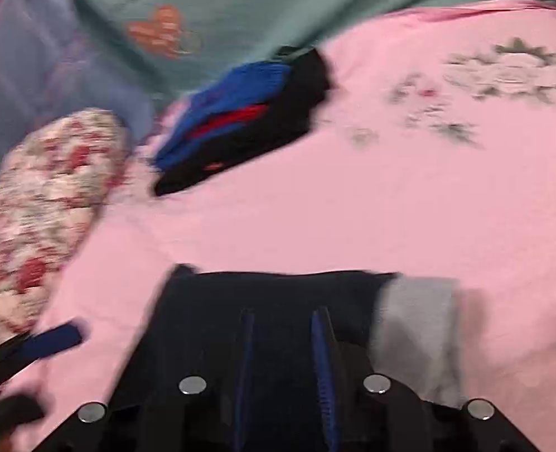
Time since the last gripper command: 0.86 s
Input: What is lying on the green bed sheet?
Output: The sheet is pink, not green; cloth items lie on it
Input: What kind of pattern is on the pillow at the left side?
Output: A floral pattern
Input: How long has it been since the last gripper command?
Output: 0.86 s
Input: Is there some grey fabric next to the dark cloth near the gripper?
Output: Yes, on its right side
Input: What's the depth of the point located at (267, 315) in this frame? Answer in cm. Reply in plain English.
Output: It's about 19.7 cm away.
